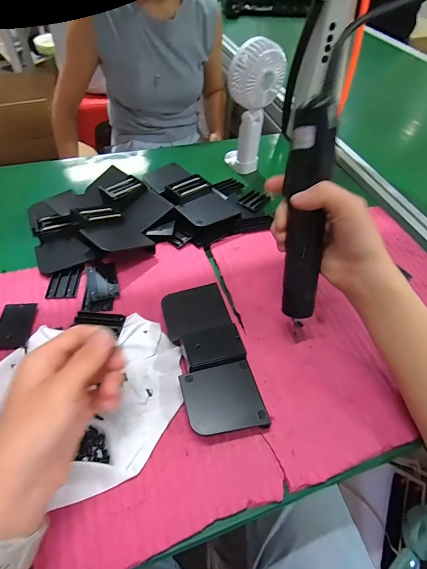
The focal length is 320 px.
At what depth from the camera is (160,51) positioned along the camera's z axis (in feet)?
2.518

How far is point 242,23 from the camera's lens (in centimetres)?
130.1

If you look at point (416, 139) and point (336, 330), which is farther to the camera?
point (416, 139)

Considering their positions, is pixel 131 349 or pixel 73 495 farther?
pixel 131 349

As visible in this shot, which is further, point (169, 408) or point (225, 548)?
point (225, 548)

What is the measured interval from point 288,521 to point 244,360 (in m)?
0.267

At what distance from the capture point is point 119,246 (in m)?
0.422

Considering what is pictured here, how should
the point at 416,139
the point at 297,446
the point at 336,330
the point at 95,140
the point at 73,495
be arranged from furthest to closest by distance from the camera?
the point at 95,140, the point at 416,139, the point at 336,330, the point at 297,446, the point at 73,495

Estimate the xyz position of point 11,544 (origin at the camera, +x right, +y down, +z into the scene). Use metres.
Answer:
(-0.117, 0.151, 0.188)

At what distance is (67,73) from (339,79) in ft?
2.154

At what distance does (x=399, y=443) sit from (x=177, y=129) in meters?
0.894

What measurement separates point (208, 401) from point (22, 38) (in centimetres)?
250.9

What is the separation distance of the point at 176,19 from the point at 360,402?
0.877 m

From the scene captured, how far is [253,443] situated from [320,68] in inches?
23.90

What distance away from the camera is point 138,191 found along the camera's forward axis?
0.482 metres

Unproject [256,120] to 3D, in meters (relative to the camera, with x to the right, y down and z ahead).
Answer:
(0.069, -0.267, 0.525)

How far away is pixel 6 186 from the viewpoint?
23.86 inches

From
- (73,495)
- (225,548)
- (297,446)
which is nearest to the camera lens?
(73,495)

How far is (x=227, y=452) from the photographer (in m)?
0.291

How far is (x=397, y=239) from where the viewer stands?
0.481 m

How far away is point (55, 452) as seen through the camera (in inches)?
8.10

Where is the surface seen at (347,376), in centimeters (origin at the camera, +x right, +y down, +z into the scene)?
(14.3, 9.8, 34.4)

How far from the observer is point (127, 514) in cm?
25.8
